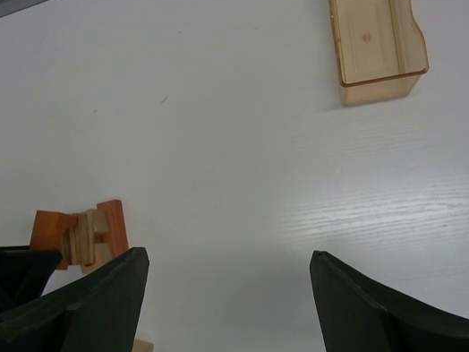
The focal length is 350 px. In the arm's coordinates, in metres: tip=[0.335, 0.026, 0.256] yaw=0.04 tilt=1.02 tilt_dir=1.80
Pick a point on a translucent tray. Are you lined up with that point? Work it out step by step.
Translucent tray: at (379, 36)
Going straight down, the gripper lands at: (297, 253)
Error right in the picture: about 0.102 m
Error up in the picture: about 0.244 m
Picture right, in the arm's axes = (cos(yaw), sin(yaw)) = (cos(0.04), sin(0.04)) = (0.999, 0.040)
Picture up, in the arm's axes = (-sin(yaw), cos(yaw)) = (-0.040, 0.999)
Move = error right * picture right + error up * picture up = 0.102 * (0.999, 0.040) + 0.244 * (-0.040, 0.999) = (0.092, 0.248) m
Goal = tip + move = (0.335, 0.026) + (0.092, 0.248) = (0.427, 0.274) m
Length of the move = sqrt(0.092^2 + 0.248^2) = 0.265 m
Lined up (within 0.02 m)? 0.265 >= 0.02, so no
